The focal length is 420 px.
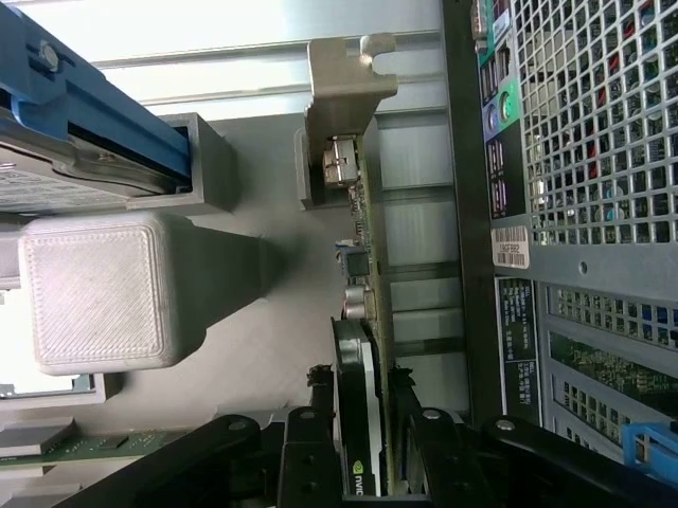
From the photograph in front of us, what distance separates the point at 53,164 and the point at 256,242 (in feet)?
0.34

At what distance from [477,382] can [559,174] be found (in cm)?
11.1

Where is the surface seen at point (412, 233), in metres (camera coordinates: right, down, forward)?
(0.039, -0.013, 0.216)

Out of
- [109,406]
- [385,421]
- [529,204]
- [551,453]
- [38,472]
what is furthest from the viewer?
[109,406]

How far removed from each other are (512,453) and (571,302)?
0.333ft

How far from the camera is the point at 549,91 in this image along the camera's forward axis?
0.453 feet

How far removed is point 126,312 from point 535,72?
0.15 metres

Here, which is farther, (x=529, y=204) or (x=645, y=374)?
(x=645, y=374)

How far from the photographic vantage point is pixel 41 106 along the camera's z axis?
87mm

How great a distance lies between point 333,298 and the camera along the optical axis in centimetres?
21.3

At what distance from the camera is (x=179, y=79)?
21.6 centimetres

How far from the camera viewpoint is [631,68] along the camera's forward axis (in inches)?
3.90

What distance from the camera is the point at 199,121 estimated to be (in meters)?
0.17

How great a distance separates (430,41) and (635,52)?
13.2 centimetres

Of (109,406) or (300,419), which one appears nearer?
(300,419)

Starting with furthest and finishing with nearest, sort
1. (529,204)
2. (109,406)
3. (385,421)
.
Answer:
(109,406)
(529,204)
(385,421)

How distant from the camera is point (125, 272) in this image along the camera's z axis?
0.07m

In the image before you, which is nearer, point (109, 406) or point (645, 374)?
point (645, 374)

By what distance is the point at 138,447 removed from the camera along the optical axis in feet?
0.64

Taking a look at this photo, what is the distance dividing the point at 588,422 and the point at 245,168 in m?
0.19

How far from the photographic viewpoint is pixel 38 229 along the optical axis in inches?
2.87

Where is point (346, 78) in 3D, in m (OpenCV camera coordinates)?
(0.002, -0.040, 0.092)

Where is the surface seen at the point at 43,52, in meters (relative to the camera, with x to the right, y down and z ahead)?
(-0.062, -0.043, 0.086)
